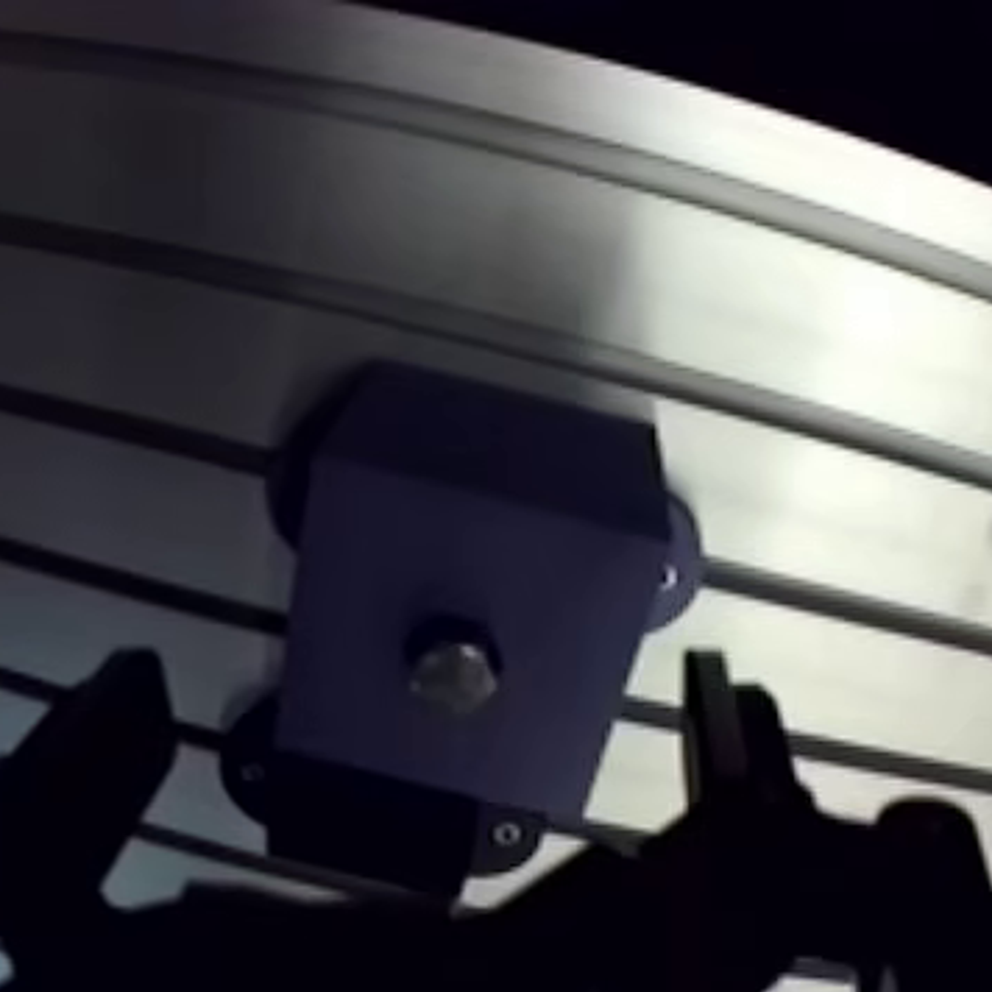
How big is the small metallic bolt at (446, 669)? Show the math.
Actual size ≈ 1.7 cm
Edges: (426, 649), (481, 704)
Size in the image = √((481 - 426)² + (704 - 649)²) = 78 px
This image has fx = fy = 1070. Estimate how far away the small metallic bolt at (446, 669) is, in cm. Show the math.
Distance = focal length · actual size / size in the image = 1070 · 1.7 / 78 = 23.3 cm
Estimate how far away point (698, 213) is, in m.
0.25
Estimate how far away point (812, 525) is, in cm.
28.9
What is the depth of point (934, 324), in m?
0.26
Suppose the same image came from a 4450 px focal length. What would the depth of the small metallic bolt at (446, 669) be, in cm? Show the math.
Distance = focal length · actual size / size in the image = 4450 · 1.7 / 78 = 97.0 cm
